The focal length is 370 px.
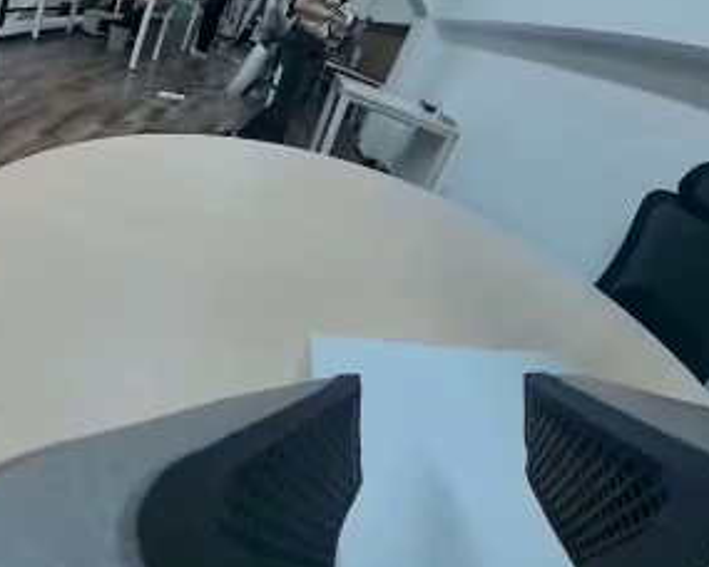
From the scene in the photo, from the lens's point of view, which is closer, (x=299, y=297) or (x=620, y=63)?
(x=299, y=297)

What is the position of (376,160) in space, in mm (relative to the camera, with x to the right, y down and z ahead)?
(182, -1118, 3333)

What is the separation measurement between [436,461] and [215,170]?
481 millimetres

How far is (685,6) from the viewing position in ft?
2.307

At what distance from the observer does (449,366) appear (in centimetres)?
28.3

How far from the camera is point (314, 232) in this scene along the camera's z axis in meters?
0.508

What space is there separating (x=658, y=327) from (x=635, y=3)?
46.89 inches

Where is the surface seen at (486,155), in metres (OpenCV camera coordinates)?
(0.729, -0.707, 1.930)

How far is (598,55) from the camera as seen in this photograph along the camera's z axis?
3.951 ft

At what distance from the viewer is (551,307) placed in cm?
57.5

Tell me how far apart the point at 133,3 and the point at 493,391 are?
522.7 cm

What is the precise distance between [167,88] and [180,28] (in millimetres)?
2554

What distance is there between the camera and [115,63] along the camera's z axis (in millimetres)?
3018

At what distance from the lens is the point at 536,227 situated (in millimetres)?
1531

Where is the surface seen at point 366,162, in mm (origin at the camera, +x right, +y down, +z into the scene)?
(91, -1100, 3362)

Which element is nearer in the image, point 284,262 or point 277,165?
point 284,262

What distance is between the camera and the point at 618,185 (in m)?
1.136

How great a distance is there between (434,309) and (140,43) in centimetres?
391.9

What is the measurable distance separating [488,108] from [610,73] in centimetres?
87.2

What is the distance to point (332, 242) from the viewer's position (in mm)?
505

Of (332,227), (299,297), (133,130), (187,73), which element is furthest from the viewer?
(187,73)

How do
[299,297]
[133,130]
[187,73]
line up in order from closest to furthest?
[299,297] < [133,130] < [187,73]
